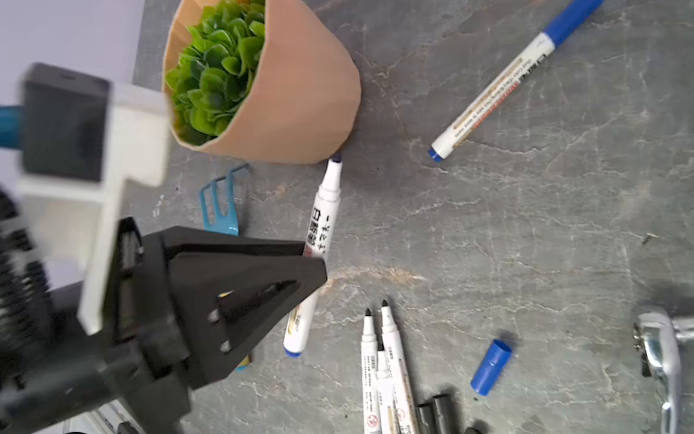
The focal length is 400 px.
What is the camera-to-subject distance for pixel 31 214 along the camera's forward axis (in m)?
0.152

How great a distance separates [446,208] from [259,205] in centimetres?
22.1

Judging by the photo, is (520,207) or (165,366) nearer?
(165,366)

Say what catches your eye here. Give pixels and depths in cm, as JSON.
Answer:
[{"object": "loose blue cap", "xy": [491, 368], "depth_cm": 25.6}, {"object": "plant pot", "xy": [306, 78], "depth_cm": 29.8}]

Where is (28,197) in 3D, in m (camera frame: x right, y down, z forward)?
(-0.114, -0.006, 0.149)

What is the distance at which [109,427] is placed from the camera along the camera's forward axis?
618mm

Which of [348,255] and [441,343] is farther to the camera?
[348,255]

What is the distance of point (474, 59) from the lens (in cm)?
30.1

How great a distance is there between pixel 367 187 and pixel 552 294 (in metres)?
0.167

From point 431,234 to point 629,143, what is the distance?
5.35 inches

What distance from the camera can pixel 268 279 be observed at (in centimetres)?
20.7

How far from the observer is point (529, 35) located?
10.92 inches

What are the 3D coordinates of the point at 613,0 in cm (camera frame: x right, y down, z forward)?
(16.4, -12.4, 24.7)

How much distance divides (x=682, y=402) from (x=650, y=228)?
0.088 m

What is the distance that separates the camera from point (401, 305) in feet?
1.038

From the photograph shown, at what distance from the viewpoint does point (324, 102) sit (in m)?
0.322

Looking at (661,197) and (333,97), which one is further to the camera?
(333,97)

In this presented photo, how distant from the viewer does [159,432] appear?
0.174 meters
